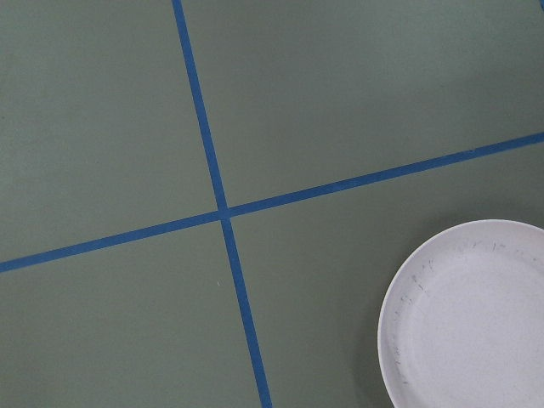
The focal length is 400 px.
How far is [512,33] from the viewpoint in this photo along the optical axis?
1.433 ft

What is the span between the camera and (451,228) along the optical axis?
0.38 m

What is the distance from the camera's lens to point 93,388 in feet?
1.26

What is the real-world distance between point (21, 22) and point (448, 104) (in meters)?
0.49

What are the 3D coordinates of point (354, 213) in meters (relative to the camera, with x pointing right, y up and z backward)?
(0.084, -0.008, -0.408)

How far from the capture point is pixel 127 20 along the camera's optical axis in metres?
0.45

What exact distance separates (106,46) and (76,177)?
0.15 meters

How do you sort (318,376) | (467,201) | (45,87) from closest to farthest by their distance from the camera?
1. (318,376)
2. (467,201)
3. (45,87)

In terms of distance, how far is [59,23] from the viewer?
0.45 m

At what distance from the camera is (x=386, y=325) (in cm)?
37.2

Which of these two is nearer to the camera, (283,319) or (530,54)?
(283,319)

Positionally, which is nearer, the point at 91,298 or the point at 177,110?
the point at 91,298

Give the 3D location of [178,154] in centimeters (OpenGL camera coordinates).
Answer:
(-10.0, 5.5, -42.1)

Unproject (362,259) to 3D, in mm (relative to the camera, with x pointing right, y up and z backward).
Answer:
(91, -54, -401)

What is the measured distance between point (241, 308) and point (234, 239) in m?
0.07

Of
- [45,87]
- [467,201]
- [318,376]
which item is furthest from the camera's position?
[45,87]

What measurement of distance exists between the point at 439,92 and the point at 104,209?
1.239 ft

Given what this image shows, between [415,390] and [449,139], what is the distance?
254 mm

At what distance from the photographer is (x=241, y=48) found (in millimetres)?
439

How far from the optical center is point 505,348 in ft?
1.24

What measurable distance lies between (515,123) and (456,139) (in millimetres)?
66

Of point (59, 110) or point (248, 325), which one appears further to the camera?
point (59, 110)

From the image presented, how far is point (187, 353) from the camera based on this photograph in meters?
0.39
